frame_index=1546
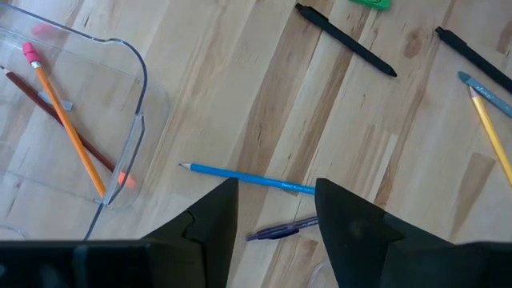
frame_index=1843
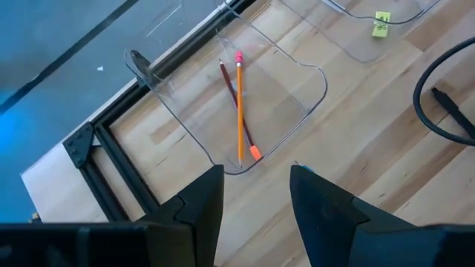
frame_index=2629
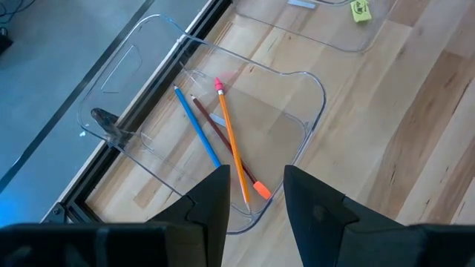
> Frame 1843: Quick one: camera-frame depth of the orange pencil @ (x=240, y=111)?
393 mm
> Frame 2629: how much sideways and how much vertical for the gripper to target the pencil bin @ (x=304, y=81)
Right 83 mm, up 10 mm
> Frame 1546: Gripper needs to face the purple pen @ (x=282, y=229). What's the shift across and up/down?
Right 17 mm, down 138 mm
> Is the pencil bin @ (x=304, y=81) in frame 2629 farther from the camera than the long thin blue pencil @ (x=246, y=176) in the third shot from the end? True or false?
True
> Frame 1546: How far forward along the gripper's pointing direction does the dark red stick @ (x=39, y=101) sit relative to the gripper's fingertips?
191 mm
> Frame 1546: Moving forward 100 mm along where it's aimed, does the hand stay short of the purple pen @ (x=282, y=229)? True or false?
True
